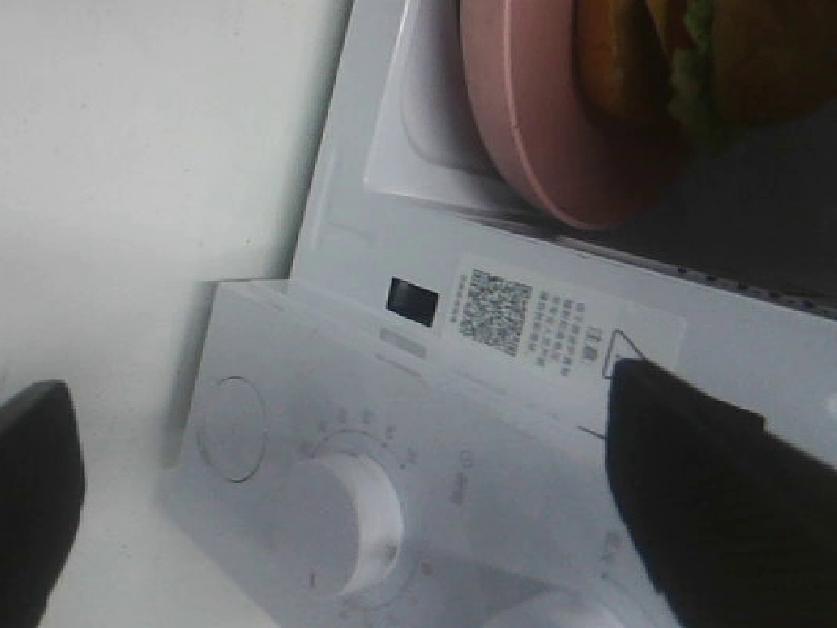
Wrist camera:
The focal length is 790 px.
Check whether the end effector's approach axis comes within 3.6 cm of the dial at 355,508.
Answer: No.
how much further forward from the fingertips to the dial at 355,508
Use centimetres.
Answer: Around 7.0 cm to go.
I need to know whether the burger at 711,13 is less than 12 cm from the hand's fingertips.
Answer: No.
